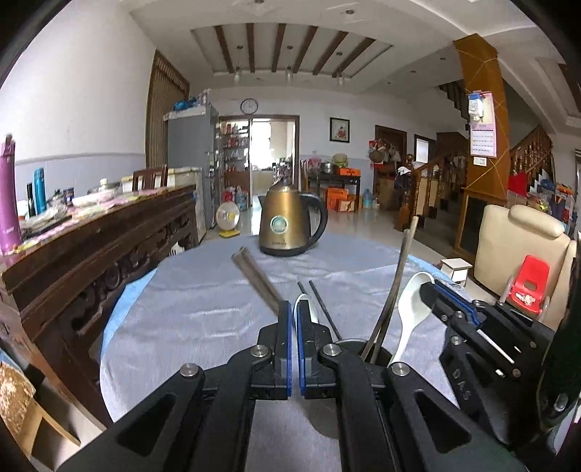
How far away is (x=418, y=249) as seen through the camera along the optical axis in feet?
8.00

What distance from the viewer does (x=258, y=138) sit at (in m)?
4.54

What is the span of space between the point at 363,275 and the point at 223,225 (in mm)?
2412

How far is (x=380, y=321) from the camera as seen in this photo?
7.87 inches

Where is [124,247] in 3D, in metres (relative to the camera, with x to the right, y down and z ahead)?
(-0.404, -0.005, 0.436)

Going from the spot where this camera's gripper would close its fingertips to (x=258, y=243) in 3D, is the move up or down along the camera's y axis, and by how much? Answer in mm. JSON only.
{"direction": "up", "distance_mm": 56}

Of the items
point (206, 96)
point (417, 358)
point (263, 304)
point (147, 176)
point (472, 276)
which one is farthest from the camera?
point (206, 96)

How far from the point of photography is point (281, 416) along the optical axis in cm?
21.3

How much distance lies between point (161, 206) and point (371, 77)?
4358 mm

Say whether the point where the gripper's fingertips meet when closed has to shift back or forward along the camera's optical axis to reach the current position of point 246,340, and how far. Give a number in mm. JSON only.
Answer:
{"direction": "forward", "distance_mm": 208}

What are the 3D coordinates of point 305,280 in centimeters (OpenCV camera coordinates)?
(3.7, 7.5, 53.5)

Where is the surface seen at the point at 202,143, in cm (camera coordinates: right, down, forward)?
(-118.1, -142.5, 258.8)

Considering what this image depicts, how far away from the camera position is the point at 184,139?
99.38 inches

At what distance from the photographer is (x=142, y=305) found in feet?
1.28

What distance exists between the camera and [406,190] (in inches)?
116.43

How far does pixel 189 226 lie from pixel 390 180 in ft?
15.81

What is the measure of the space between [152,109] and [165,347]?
2912 mm

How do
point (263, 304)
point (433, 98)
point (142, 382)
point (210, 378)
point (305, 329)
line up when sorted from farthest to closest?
point (433, 98) → point (263, 304) → point (142, 382) → point (305, 329) → point (210, 378)

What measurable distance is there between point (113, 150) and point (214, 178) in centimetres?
186.7

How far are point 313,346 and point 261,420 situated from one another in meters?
0.21

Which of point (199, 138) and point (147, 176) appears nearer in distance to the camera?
point (147, 176)

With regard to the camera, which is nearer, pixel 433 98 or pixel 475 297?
pixel 475 297

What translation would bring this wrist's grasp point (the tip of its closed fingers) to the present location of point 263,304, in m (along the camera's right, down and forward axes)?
(-0.054, 0.076, 0.311)

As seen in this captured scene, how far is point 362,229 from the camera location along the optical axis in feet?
10.58

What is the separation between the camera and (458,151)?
9.149ft

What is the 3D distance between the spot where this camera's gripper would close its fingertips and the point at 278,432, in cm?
18.4

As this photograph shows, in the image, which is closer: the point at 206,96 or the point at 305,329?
the point at 305,329
